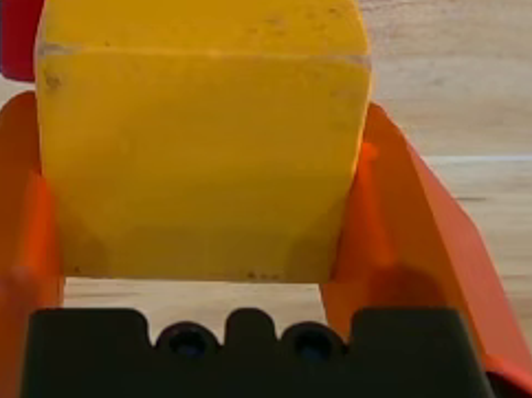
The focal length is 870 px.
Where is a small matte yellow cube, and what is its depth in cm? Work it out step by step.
Location: (203, 64)
Opposite edges: (37, 98), (365, 104)
Size in the image = √((365 - 37)² + (104 - 98)²) = 328 px
Actual size ≈ 4.2 cm
Depth = focal length · actual size / size in the image = 870 · 4.2 / 328 = 11.1 cm
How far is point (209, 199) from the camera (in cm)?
12.0
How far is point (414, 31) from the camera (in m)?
0.197
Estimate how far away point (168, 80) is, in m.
0.110
